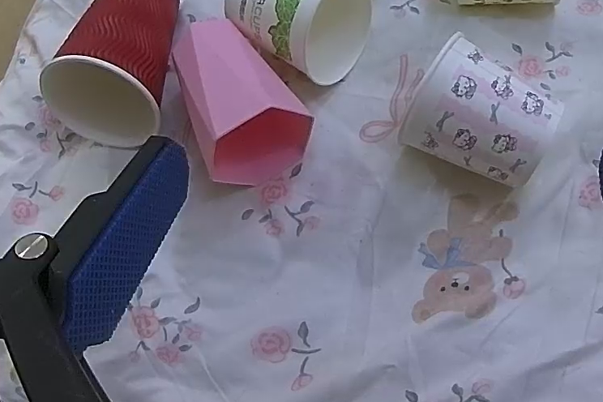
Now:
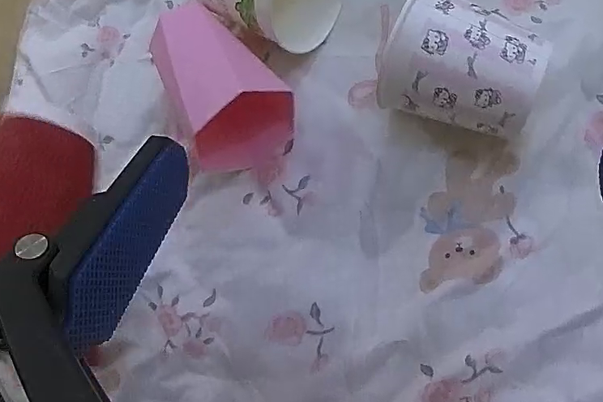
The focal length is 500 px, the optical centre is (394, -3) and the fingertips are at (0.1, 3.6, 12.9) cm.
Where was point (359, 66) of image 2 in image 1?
[373, 106]
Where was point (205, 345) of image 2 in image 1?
[181, 352]
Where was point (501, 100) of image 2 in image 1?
[516, 147]
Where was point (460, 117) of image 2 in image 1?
[475, 160]
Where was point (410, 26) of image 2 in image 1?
[443, 70]
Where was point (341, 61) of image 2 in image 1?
[356, 99]
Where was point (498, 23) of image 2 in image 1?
[519, 80]
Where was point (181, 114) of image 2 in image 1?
[204, 120]
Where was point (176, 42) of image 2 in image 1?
[204, 52]
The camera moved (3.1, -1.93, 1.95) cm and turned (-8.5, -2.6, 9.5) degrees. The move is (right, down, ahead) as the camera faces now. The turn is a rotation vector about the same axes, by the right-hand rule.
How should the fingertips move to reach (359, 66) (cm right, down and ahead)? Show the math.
Same point in image 1: (373, 106)
Lens distortion: small
Without the rotation = (373, 106) rotated by (8.5, 2.6, -9.5) degrees = (408, 31)
Disparity in x = 408 - 359 = 49 px
Pixels from centre = 408 - 394 = 14 px
Depth = (focal length * move right - pixels from centre * move ahead) / disparity = (500 * 3.1 - 14 * 1.95) / 49 = (1550 - 27.3) / 49 = 1522.7 / 49 = 31.1 cm
Right of the camera = (x - centre x) * depth / focal length = (359 - 394) * 31.1 / 500 = -2.2 cm
Down from the camera = (y - centre y) * depth / focal length = (66 - (-3)) * 31.1 / 500 = 4.3 cm
From the fingertips = (right, down, depth) - fingertips = (-2.2, 4.3, 31.1) - (0.1, 3.6, 12.9) = (-2.3, 0.7, 18.2) cm
Is that point where the fingertips would close? no
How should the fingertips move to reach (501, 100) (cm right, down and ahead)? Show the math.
Same point in image 1: (516, 147)
Lens distortion: too large to triangulate
Estimated depth ~ 21.8 cm
Right of the camera ~ 4.8 cm
Down from the camera ~ 4.6 cm
From the fingertips = (right, down, depth) - fingertips = (4.8, 4.6, 21.8) - (0.1, 3.6, 12.9) = (4.7, 1.0, 8.9) cm
Is that point where the fingertips would close? no
